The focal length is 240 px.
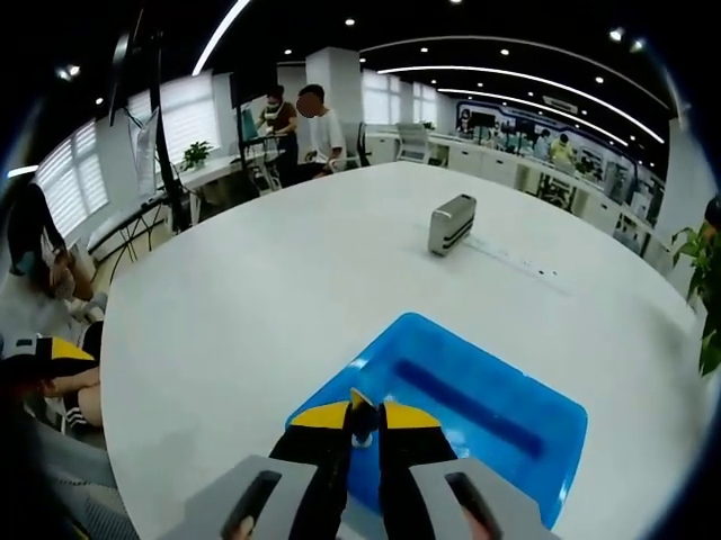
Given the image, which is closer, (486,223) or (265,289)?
(265,289)

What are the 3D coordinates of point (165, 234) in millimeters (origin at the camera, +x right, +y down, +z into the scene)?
(-1681, -437, 1459)

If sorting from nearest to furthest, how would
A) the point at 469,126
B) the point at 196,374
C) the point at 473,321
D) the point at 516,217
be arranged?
the point at 196,374 → the point at 473,321 → the point at 516,217 → the point at 469,126

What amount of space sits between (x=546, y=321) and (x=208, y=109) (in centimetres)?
451.9

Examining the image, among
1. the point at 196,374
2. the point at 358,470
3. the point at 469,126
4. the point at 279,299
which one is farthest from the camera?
the point at 469,126

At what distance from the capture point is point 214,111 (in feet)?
8.157

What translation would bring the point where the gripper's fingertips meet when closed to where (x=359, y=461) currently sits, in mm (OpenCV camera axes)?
(-7, 58, 5)

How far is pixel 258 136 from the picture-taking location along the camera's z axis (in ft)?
4.319

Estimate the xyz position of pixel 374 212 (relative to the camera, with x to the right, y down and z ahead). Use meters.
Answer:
(0.022, -0.148, 0.460)

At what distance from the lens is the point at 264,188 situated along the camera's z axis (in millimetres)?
1898

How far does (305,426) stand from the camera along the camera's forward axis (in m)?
0.074

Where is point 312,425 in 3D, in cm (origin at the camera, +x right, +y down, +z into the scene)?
(-1.9, 5.1, 7.6)

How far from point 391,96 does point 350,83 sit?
172.9cm

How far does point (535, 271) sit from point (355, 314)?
28.7 cm

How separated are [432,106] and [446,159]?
3.665 meters

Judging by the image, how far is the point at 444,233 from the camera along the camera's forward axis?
0.300m

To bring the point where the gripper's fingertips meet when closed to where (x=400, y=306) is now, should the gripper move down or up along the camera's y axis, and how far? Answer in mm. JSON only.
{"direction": "up", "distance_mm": 40}

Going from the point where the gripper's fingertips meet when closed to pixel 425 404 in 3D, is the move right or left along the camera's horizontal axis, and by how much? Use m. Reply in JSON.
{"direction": "right", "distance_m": 0.044}

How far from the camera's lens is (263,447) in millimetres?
138

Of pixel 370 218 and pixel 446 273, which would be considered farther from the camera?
pixel 370 218

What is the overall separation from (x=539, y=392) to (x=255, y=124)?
186.5 cm

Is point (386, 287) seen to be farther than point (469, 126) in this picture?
No

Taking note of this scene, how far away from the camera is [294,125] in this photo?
182.2 cm

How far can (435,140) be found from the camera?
2252 mm

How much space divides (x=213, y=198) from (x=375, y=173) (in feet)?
7.323

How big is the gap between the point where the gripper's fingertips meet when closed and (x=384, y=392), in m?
0.055

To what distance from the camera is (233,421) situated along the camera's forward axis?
152 mm
